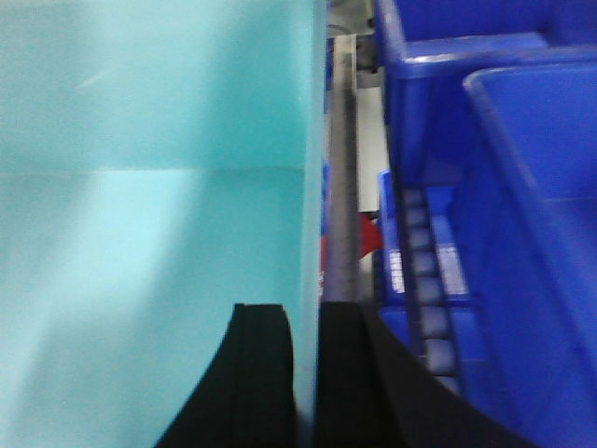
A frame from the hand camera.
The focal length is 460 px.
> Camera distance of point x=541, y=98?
441 mm
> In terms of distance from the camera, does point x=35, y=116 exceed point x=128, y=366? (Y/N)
Y
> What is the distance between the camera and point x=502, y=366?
382 mm
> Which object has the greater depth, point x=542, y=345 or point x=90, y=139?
Point x=542, y=345
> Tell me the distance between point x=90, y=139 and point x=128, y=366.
110 mm
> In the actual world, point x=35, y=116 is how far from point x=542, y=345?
319 mm
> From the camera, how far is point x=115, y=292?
203 mm
